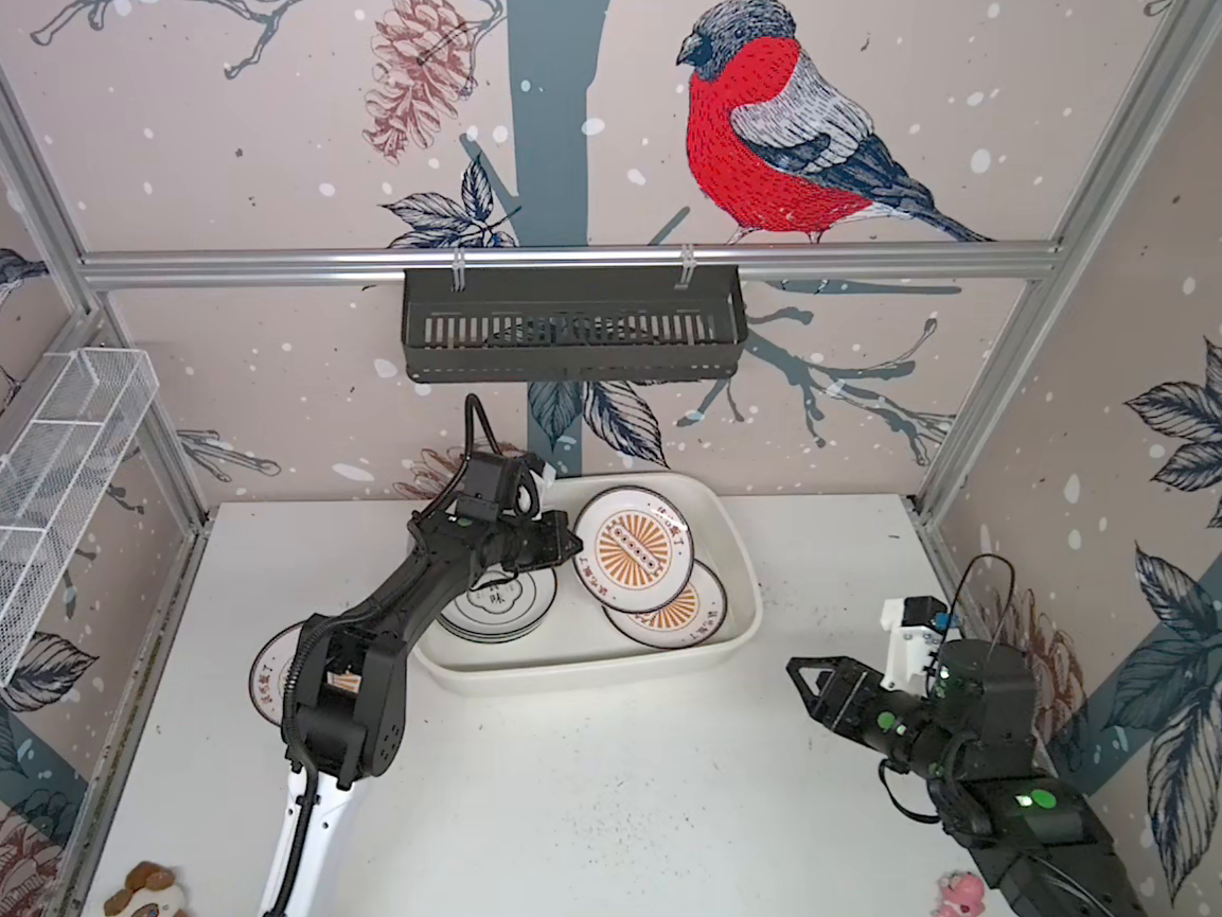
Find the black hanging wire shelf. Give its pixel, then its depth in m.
(521, 323), 1.080 m
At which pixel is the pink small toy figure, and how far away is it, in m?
(962, 893), 0.833 m
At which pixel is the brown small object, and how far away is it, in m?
(149, 912), 0.816 m
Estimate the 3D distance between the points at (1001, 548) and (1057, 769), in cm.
30.7
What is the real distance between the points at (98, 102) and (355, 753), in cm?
73.8
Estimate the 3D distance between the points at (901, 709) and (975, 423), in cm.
66.3
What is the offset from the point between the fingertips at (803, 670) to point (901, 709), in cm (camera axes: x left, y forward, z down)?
-4.0, -12.2, 1.9
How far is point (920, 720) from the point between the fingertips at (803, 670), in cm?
14.5
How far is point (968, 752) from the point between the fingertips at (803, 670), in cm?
21.6
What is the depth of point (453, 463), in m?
1.225
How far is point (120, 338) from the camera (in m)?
1.020
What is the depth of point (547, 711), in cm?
99.8
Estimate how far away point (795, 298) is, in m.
1.016
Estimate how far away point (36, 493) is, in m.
0.825
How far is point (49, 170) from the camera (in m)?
0.868
